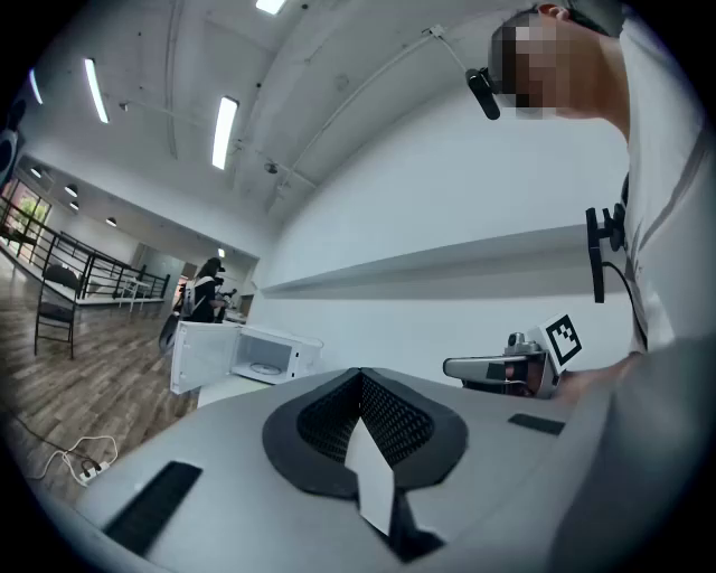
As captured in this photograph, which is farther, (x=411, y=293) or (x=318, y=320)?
(x=318, y=320)

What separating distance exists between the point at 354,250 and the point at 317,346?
22.48 inches

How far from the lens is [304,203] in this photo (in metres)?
2.58

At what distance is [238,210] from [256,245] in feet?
2.78

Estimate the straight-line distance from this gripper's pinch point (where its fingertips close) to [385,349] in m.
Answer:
0.74

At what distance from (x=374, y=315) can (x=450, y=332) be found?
418mm

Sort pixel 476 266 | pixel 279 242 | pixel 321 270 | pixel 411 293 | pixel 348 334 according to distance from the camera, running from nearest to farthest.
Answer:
1. pixel 476 266
2. pixel 411 293
3. pixel 348 334
4. pixel 321 270
5. pixel 279 242

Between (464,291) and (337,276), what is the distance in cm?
83.7

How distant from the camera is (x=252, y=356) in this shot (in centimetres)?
88.9

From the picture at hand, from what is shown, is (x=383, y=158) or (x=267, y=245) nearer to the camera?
(x=383, y=158)

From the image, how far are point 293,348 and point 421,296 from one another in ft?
2.15

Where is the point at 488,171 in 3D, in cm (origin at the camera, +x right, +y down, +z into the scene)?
(50.6, -43.7, 49.4)

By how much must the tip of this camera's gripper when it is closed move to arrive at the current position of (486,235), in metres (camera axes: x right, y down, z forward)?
(0.398, -0.205, 0.347)

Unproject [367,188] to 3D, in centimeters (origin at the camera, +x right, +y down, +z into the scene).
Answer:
(6.1, -69.9, 115.4)

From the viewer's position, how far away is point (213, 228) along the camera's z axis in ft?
8.58

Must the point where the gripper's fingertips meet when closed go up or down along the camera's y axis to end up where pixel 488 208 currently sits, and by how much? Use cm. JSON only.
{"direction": "up", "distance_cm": 30.9}

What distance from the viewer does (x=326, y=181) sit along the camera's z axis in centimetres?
212.5

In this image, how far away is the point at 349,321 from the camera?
1.04 meters

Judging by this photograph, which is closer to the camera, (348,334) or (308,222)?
(348,334)

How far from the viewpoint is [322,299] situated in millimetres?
1382

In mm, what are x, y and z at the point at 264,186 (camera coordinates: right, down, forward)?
(-1786, -1825, 2689)

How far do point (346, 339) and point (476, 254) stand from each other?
0.83m

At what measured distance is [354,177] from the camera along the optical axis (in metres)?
1.44

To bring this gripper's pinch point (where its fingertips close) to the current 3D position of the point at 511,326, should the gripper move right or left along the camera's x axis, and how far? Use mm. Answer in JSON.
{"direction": "right", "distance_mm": 500}

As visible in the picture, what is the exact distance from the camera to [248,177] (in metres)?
2.46

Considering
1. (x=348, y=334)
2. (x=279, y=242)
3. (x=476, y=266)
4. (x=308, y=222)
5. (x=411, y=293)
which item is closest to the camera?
(x=476, y=266)

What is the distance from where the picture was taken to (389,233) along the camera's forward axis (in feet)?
2.65
